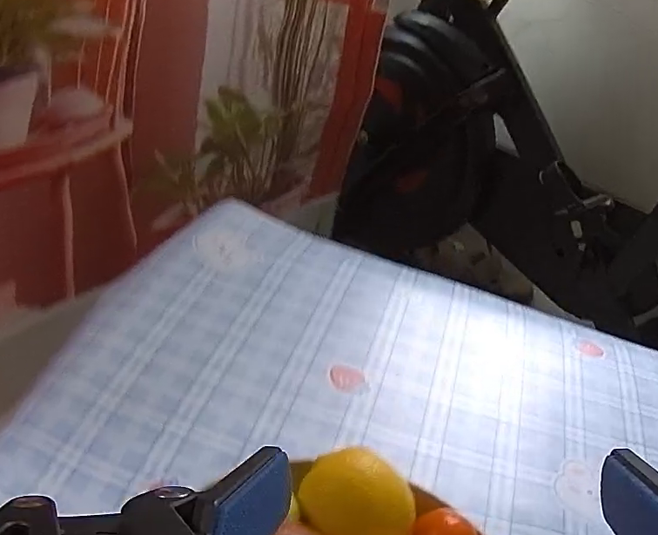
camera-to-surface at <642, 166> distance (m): 1.26
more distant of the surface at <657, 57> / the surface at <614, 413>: surface at <657, 57>
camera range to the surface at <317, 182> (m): 1.22
